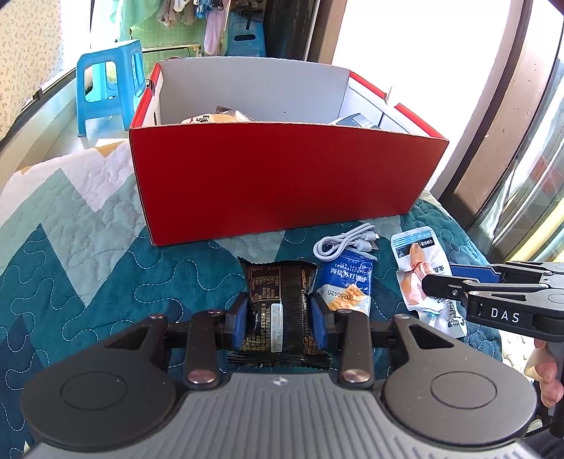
How far is the blue stool located at <109, 85> beyond the blue biscuit packet located at <347, 282> as seen from the camera, in inches? Just the number.

36.4

how far away is the quilt located at <70, 268> from point <401, 104>
(in inches) Just the number.

15.2

Work out how far the red box located at <282, 184> is from the camera's viewpoint. (in inches) Just the number.

7.6

Find the depth of the black snack packet located at <278, 297>. (in inches) Just the number.

5.4

How far is the quilt located at <70, 268> from me, looking through this camera, in inches? Just the number.

6.9

which one closer to camera, point <87, 127> or point <439, 228>?

point <439, 228>

